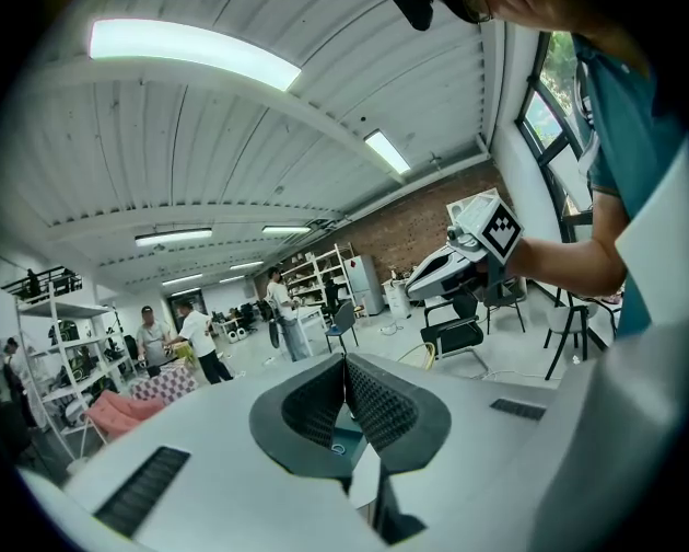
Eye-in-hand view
What depth does the camera see the point at 238,153 at?

1.77 m

What depth does the camera see the point at 270,133 at?

1.66 m

What depth does the camera see the point at 298,288 at?

6.72 m

What depth does the camera see the point at 346,283 at?

5.44 m

What depth does the camera see the point at 392,204 at?

4.72 m

What depth does the camera see the point at 353,289 at?

5.27 m

